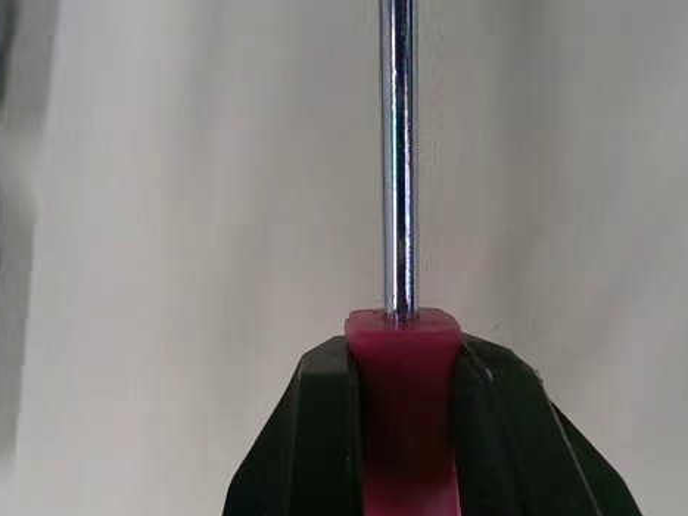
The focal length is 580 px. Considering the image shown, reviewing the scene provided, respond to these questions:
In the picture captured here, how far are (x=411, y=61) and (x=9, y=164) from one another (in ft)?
0.44

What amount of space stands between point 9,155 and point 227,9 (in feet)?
0.26

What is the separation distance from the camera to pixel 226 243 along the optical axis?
0.16 meters

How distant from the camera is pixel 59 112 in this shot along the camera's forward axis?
15.8cm

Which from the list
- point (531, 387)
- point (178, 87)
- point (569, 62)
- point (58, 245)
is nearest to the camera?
point (531, 387)

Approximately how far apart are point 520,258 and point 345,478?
93 mm

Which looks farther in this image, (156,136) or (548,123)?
(156,136)

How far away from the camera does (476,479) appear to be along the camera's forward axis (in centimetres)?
7.4

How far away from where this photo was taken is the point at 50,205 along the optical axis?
16.9 centimetres

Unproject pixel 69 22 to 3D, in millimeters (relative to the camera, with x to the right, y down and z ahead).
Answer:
(-69, -59, 149)

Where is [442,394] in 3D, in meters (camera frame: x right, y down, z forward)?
(0.015, 0.020, 0.086)

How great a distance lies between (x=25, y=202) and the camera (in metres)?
0.17

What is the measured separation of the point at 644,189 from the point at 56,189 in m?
0.15

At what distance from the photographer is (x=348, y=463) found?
0.207 feet

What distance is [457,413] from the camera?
8.4 centimetres

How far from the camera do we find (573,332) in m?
0.14

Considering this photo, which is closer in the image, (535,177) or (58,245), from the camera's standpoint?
(535,177)

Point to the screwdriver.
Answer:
(397,134)
